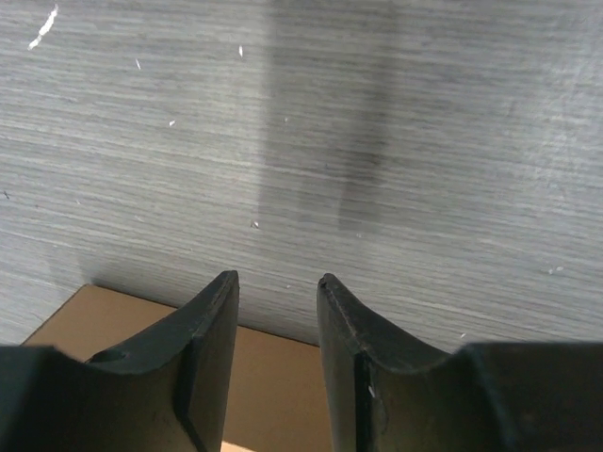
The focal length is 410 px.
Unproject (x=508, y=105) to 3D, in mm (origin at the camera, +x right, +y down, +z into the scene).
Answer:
(64, -37, 129)

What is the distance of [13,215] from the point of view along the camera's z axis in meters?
0.219

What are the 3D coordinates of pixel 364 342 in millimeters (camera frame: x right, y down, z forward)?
(12, 23, 82)

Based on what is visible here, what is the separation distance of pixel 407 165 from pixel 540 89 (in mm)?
45

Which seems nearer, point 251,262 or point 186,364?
point 186,364

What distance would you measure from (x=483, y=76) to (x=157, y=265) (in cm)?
16.8

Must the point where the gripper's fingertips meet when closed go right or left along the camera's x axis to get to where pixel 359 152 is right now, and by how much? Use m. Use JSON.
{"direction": "right", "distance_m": 0.031}

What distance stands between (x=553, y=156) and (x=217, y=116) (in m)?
0.117

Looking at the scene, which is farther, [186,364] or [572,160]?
[572,160]

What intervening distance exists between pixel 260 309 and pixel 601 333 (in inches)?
5.71

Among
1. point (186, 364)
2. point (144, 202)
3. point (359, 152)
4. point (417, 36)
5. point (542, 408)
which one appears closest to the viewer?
point (542, 408)

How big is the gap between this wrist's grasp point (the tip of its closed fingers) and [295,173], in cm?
4.3

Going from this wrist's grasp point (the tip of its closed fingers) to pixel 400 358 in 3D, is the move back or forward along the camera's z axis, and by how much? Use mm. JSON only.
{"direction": "back", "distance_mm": 76}

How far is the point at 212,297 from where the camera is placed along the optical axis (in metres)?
0.113

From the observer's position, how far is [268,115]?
0.150m

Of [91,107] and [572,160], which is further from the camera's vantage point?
[91,107]

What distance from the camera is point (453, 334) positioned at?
182 mm

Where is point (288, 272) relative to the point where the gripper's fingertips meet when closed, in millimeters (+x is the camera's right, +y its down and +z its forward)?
(4, 2, 40)

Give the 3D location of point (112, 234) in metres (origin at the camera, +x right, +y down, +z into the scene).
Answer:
(-0.098, 0.005, 0.206)

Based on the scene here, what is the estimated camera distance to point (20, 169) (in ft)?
0.653

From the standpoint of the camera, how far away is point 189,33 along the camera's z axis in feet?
0.464

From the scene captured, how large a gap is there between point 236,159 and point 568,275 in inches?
5.22

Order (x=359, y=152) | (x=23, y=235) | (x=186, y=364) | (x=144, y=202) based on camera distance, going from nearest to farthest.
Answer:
(x=186, y=364)
(x=359, y=152)
(x=144, y=202)
(x=23, y=235)

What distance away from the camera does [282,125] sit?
0.151 m

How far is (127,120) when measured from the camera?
0.167 m

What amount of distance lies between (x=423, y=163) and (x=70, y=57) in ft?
0.470

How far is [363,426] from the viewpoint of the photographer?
0.212 feet
